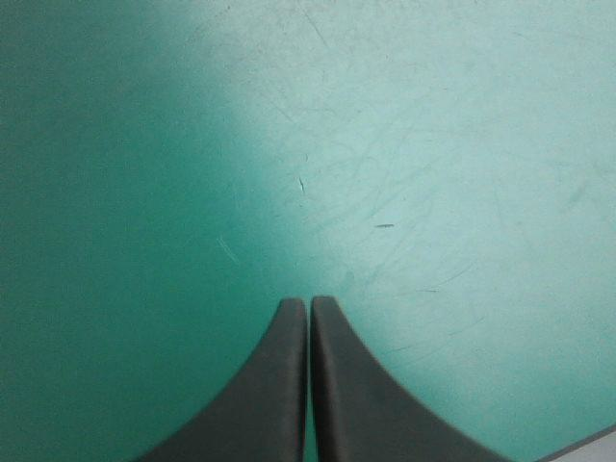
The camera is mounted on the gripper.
Q1. Quick one: depth of the point at (272, 346)?
A: 10.5 in B: 3.6 in C: 6.1 in
A1. B

Q2. Can you see whether the point at (548, 286) or the point at (173, 136) is farther from the camera?
A: the point at (173, 136) B: the point at (548, 286)
A2. A

Q3. Is the point at (267, 166) in excess of 20 in from the lens?
A: Yes B: No
A3. B

Q4. Report the depth value at the point at (252, 140).
A: 37.6 in B: 70.2 in C: 10.8 in D: 20.1 in
A4. C

Q5. Not the pixel distance, the real one: how far is the point at (603, 243) from the point at (150, 368)?
A: 9.4 in B: 5.6 in C: 3.4 in
A5. A

Q6. the depth at the point at (603, 243)?
A: 2.7 in B: 5.0 in C: 1.4 in D: 9.4 in
A6. D

Q7. Estimate depth: the point at (150, 368).
A: 9.8 in B: 4.9 in
A7. A

